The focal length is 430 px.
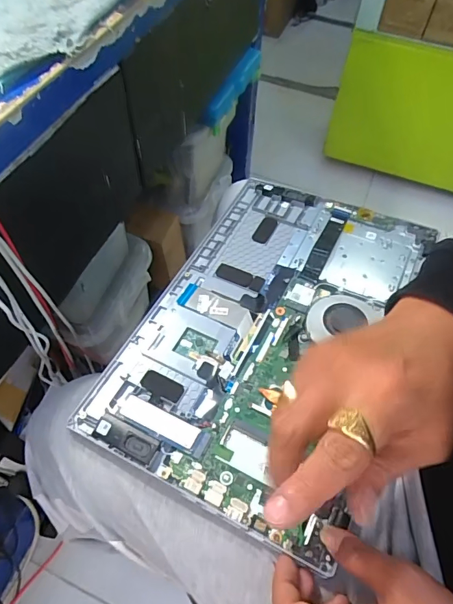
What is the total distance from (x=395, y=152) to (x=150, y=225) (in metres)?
0.880

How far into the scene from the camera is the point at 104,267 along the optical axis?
2.508 feet

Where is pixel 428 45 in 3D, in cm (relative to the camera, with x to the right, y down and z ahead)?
(51.8, -66.0, 107.1)

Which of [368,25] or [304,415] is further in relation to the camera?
[368,25]

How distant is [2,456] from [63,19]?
1.959 ft

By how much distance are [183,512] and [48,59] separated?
0.390 m

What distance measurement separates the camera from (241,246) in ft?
1.587

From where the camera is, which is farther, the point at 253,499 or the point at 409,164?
the point at 409,164

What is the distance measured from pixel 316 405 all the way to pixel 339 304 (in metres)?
0.217

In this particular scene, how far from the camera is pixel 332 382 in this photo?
8.99 inches

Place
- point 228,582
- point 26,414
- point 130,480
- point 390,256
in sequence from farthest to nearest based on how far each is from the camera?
point 26,414 > point 390,256 > point 130,480 > point 228,582

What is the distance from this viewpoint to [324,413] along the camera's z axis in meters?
0.221

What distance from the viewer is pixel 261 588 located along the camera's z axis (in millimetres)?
314

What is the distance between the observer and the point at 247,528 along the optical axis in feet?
1.050

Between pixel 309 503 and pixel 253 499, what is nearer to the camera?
pixel 309 503

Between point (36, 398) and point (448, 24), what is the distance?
1.245m

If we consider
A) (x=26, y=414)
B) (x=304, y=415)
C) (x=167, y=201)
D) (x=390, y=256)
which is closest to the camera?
(x=304, y=415)

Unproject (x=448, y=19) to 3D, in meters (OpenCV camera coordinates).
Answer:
(0.546, -0.693, 1.020)

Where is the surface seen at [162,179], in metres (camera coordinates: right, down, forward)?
(-0.129, -0.248, 0.861)

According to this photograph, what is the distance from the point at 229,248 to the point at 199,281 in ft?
0.187

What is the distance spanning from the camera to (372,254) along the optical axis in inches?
18.43

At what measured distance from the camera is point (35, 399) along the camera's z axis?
70.9cm

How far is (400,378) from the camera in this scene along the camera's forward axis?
21.6 centimetres
